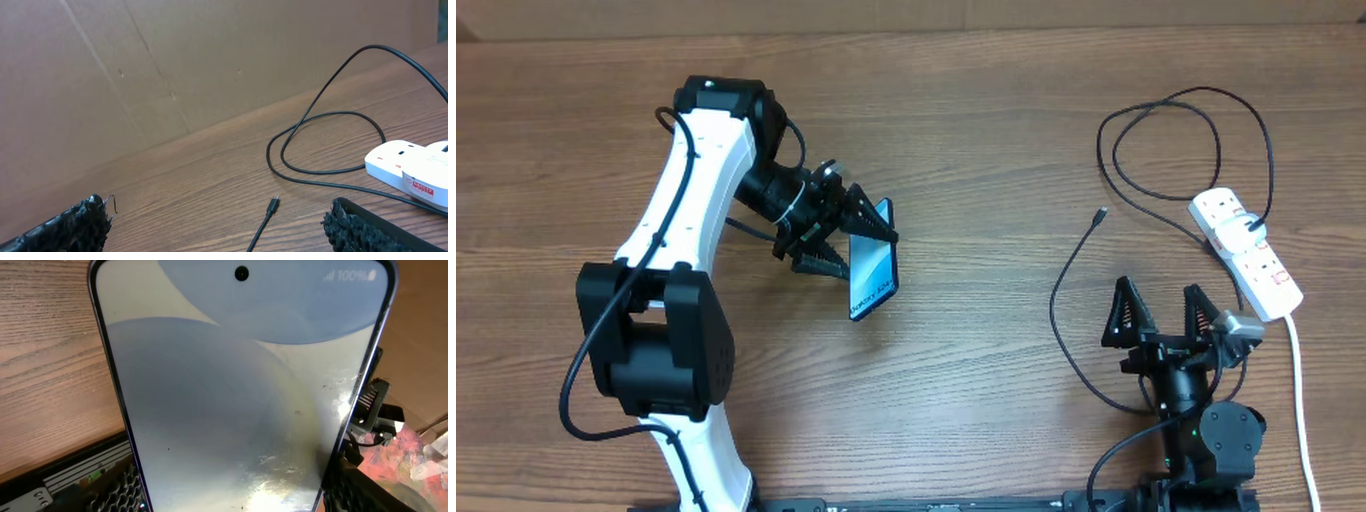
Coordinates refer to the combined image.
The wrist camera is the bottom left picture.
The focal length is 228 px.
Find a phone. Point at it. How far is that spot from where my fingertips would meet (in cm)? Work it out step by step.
Where the fingertips would meet: pixel (222, 467), depth ≈ 9.5 cm
Phone: pixel (238, 385), depth ≈ 7.2 cm
Forward = object depth − fingertip depth = 7.2 − 9.5 = -2.3 cm
Right of the fingertips ≈ 0.5 cm
Down from the fingertips ≈ -3.4 cm
Distance = √(forward² + right² + down²) = √((-2.3)² + 0.5² + (-3.4)²) = 4.1 cm
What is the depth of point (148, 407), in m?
0.076
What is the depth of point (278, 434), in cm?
7.9
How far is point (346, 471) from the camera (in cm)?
7.7
